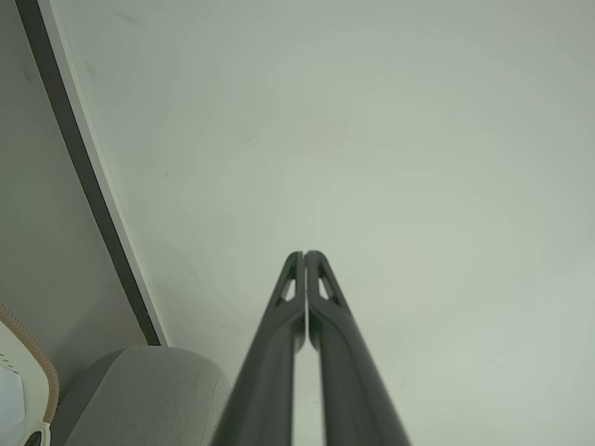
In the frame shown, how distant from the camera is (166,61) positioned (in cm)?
55.4

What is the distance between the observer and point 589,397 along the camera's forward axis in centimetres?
101.8

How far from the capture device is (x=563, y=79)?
0.54 meters

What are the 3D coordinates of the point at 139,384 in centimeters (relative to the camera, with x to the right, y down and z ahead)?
(-31.2, 32.2, 58.1)

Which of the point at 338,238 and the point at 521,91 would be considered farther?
the point at 338,238

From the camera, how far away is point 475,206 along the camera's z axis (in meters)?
0.68

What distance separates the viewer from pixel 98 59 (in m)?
0.56

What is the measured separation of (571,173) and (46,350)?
1.14 metres

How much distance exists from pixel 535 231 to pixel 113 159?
0.97 m

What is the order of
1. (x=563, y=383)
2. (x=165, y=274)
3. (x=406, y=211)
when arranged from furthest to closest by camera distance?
1. (x=563, y=383)
2. (x=165, y=274)
3. (x=406, y=211)

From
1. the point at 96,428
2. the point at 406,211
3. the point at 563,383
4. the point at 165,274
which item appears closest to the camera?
the point at 96,428

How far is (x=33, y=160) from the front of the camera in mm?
558

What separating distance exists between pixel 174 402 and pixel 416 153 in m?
0.68

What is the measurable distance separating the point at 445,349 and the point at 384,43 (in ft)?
2.85

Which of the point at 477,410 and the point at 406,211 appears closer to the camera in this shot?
the point at 406,211

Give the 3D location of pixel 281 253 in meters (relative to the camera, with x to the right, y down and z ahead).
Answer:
(-0.040, 0.076, 0.761)

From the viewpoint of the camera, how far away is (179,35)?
0.53m

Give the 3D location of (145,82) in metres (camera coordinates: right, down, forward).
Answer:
(-0.283, -0.264, 0.573)

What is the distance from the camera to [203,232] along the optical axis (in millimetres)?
740

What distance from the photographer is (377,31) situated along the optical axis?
0.52 metres

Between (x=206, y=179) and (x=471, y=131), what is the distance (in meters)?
0.55

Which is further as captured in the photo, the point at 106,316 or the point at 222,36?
the point at 106,316

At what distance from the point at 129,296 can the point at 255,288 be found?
1.199 ft
